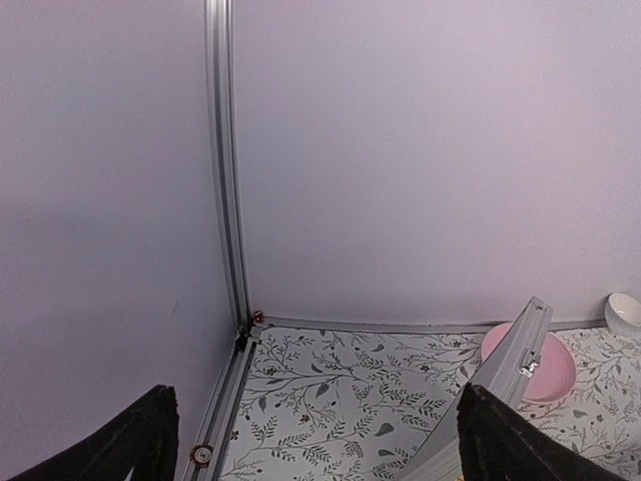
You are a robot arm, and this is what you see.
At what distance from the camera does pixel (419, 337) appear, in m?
0.604 meters

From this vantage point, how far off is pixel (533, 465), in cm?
5.1 centimeters

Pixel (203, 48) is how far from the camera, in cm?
41.2 centimeters

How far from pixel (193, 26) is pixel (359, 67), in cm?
23.6 centimeters

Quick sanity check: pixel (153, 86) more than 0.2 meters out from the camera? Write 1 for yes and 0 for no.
1

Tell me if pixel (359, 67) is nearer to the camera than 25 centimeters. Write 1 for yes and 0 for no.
0

